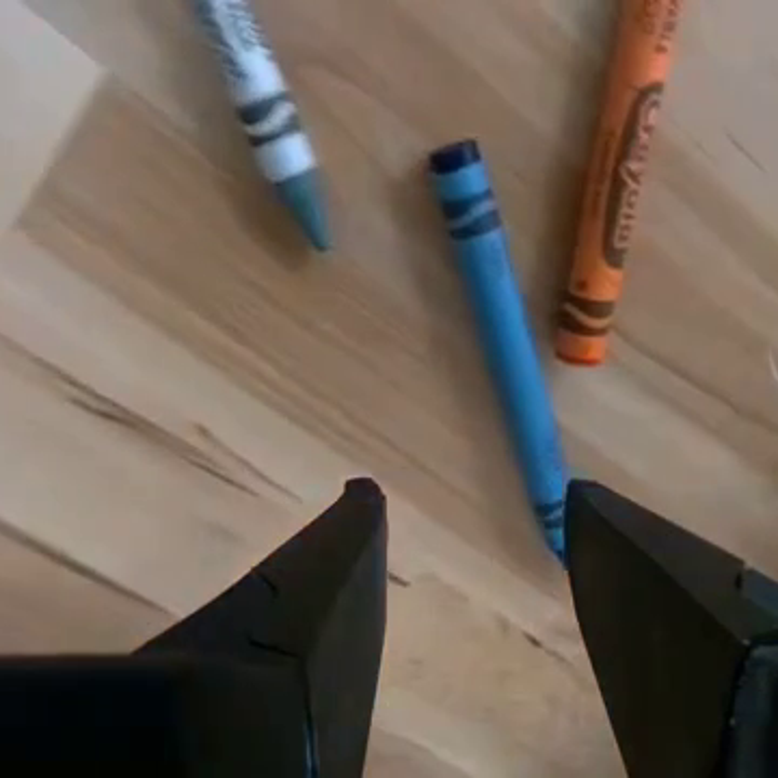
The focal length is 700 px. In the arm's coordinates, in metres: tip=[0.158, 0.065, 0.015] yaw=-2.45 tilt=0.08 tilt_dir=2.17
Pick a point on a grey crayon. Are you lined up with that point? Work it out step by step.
Grey crayon: at (262, 106)
Spot straight below the gripper: (476, 420)
Error right in the picture ≈ -0.034 m
Error up in the picture ≈ 0.057 m
Picture right, in the arm's axes = (cos(yaw), sin(yaw)) = (cos(-2.45), sin(-2.45)) = (-0.770, -0.638)
Picture up, in the arm's axes = (-sin(yaw), cos(yaw)) = (0.638, -0.770)
Move = error right * picture right + error up * picture up = -0.034 * (-0.770, -0.638) + 0.057 * (0.638, -0.770) = (0.063, -0.022) m
Target = tip + move = (0.158, 0.065) + (0.063, -0.022) = (0.221, 0.043) m
Distance to move = sqrt(0.063^2 + (-0.022)^2) = 0.067 m
Lined up (within 0.02 m)? 0.067 >= 0.02, so no
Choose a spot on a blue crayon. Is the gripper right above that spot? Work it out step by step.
Blue crayon: at (498, 336)
Spot straight below the gripper: (476, 420)
Error right in the picture ≈ 0.002 m
Error up in the picture ≈ 0.019 m
Picture right, in the arm's axes = (cos(yaw), sin(yaw)) = (cos(-2.45), sin(-2.45)) = (-0.770, -0.638)
Picture up, in the arm's axes = (-sin(yaw), cos(yaw)) = (0.638, -0.770)
Move = error right * picture right + error up * picture up = 0.002 * (-0.770, -0.638) + 0.019 * (0.638, -0.770) = (0.011, -0.016) m
Target = tip + move = (0.158, 0.065) + (0.011, -0.016) = (0.169, 0.049) m
Distance to move = sqrt(0.011^2 + (-0.016)^2) = 0.019 m
Lined up (within 0.02 m)? 0.019 < 0.02, so yes
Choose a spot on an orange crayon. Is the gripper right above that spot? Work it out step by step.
Orange crayon: at (619, 184)
Spot straight below the gripper: (476, 420)
Error right in the picture ≈ 0.020 m
Error up in the picture ≈ 0.046 m
Picture right, in the arm's axes = (cos(yaw), sin(yaw)) = (cos(-2.45), sin(-2.45)) = (-0.770, -0.638)
Picture up, in the arm's axes = (-sin(yaw), cos(yaw)) = (0.638, -0.770)
Move = error right * picture right + error up * picture up = 0.020 * (-0.770, -0.638) + 0.046 * (0.638, -0.770) = (0.014, -0.048) m
Target = tip + move = (0.158, 0.065) + (0.014, -0.048) = (0.172, 0.017) m
Distance to move = sqrt(0.014^2 + (-0.048)^2) = 0.050 m
Lined up (within 0.02 m)? 0.050 >= 0.02, so no
